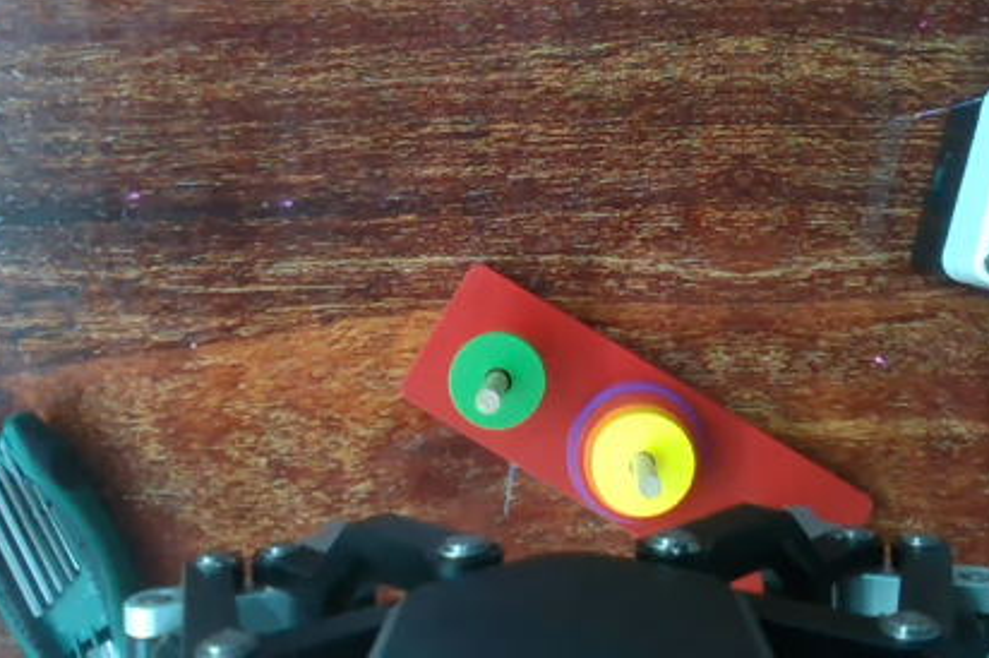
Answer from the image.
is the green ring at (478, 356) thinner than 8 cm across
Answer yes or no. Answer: yes
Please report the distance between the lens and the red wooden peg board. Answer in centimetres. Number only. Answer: 40.8
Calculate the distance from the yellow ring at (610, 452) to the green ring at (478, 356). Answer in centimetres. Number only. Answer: 5.7
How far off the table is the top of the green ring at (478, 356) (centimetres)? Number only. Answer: 4.2
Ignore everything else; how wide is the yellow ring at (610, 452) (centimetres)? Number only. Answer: 3.7
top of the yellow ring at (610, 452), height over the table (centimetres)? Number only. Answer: 4.4
